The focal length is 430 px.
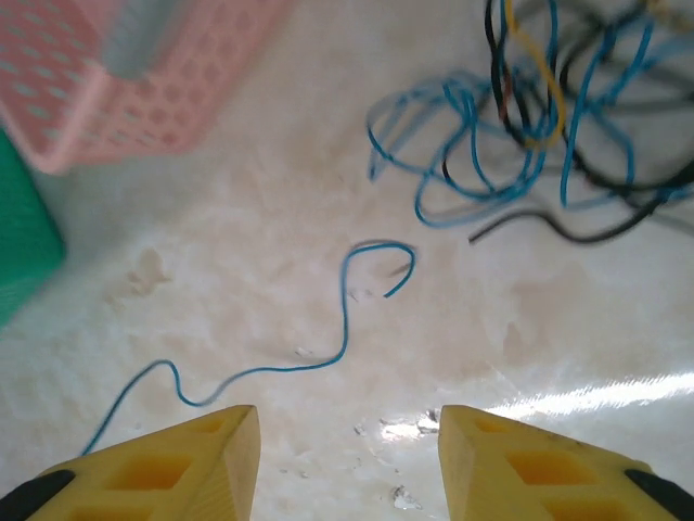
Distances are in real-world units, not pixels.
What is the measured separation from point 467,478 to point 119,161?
0.961 ft

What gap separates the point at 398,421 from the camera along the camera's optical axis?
0.728 ft

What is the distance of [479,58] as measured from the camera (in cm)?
17.3

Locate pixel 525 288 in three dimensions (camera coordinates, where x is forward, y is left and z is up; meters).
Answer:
(0.181, -0.076, -0.010)

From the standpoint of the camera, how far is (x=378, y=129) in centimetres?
19.8

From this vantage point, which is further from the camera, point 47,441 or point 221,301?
point 47,441

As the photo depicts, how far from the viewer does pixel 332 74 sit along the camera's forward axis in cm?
20.3

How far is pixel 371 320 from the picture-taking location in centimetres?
21.8

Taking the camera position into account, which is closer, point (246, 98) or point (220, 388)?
point (246, 98)

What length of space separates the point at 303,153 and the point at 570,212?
0.13 meters

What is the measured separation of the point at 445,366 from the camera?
0.670 feet

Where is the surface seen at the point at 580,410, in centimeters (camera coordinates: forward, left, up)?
(18.0, -9.9, -6.2)

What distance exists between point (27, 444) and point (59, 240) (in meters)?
0.24

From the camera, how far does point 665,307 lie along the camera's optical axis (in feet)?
0.52

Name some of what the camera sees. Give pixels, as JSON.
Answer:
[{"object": "blue strand", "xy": [345, 315]}]

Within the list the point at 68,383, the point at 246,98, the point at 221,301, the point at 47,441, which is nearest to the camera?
the point at 246,98

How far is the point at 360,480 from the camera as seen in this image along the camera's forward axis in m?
0.24

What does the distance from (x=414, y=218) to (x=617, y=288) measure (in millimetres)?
87
